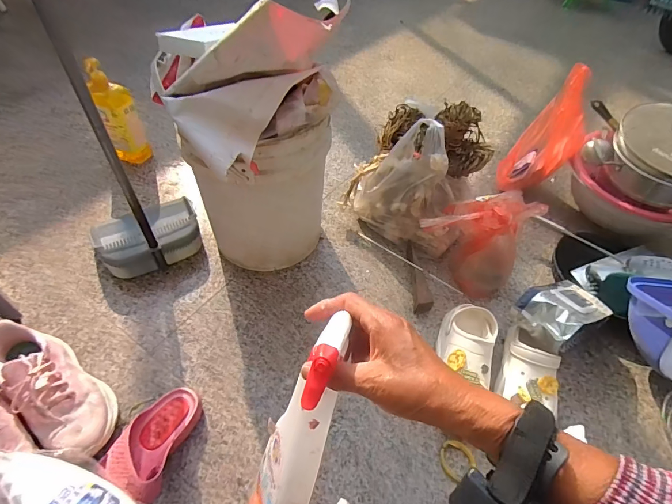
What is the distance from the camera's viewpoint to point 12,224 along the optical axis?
95.9 centimetres

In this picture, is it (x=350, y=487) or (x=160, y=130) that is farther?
(x=160, y=130)

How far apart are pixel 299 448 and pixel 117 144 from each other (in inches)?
39.62

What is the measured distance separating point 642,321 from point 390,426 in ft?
1.80

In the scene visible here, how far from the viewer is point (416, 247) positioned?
0.97m

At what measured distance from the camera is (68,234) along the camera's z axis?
0.95 metres

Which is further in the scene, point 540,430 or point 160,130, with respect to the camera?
point 160,130

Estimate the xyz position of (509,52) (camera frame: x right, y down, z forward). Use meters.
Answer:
(0.946, -1.086, 1.989)

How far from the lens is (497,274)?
843 mm

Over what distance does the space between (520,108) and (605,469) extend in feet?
5.43

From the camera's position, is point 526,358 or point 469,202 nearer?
point 526,358

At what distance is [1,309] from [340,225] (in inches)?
30.57

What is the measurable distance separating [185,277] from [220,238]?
12.1 centimetres

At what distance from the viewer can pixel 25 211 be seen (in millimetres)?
989

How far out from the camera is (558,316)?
69.2 centimetres

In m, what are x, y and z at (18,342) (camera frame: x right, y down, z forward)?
(-0.551, 0.157, 0.678)

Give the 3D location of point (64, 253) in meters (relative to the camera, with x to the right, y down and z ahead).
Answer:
(-0.643, 0.003, 0.918)

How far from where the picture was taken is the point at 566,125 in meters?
1.02

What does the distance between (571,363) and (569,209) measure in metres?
0.55

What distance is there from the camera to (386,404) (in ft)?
0.94

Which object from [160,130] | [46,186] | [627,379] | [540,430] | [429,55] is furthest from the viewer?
[429,55]

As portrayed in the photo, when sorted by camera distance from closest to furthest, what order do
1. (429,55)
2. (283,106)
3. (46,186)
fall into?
(283,106), (46,186), (429,55)

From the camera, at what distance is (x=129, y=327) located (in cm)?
80.3
